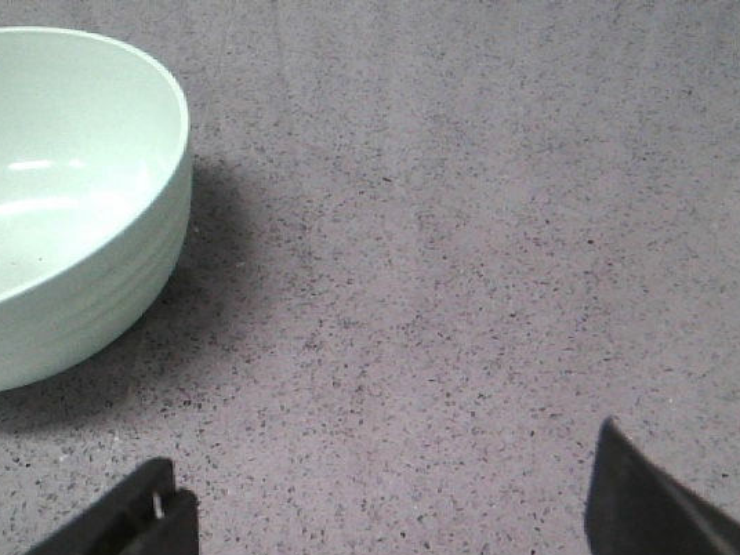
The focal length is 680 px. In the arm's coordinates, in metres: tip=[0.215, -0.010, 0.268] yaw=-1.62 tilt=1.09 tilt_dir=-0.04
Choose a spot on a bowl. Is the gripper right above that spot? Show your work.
Bowl: pixel (64, 164)
Spot straight below the gripper: below the picture
Gap right in the picture ≈ -0.176 m
Gap up in the picture ≈ 0.261 m
Picture right, in the arm's axes = (cos(yaw), sin(yaw)) = (cos(-1.62), sin(-1.62)) = (-0.049, -0.999)
Picture up, in the arm's axes = (-sin(yaw), cos(yaw)) = (0.999, -0.049)
Move = gap right · picture right + gap up · picture up = -0.176 · (-0.049, -0.999) + 0.261 · (0.999, -0.049) = (0.269, 0.163) m
Goal = tip + move = (0.215, -0.010) + (0.269, 0.163) = (0.484, 0.153) m
Length of the move = √(0.269² + 0.163²) = 0.315 m
Lined up (within 0.02 m)? 0.315 ≥ 0.02, so no
